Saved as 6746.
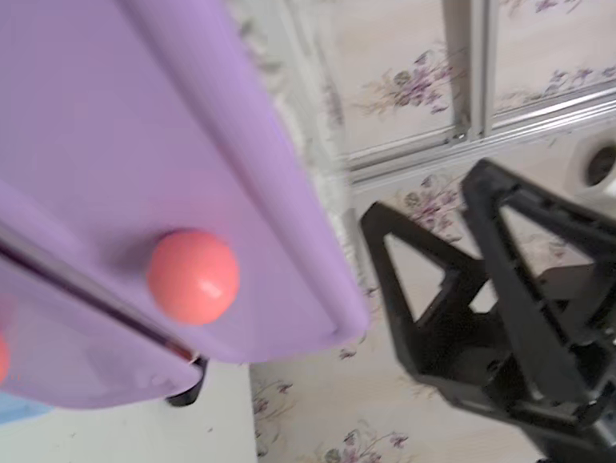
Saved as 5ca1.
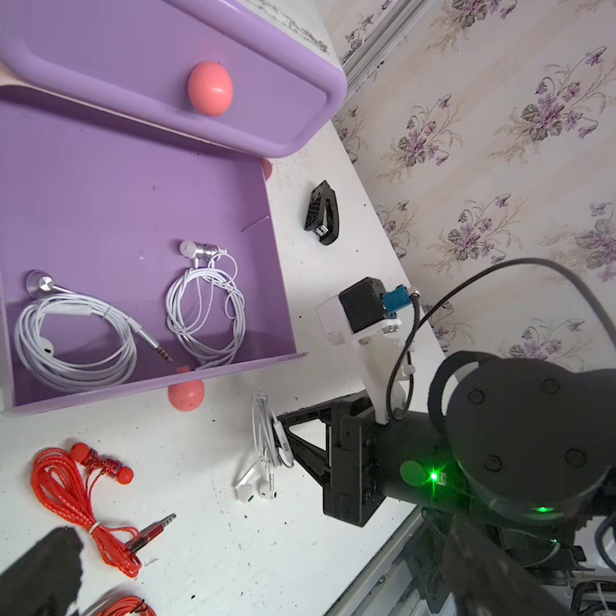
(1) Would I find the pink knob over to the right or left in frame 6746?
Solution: Left
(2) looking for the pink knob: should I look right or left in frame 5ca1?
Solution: Left
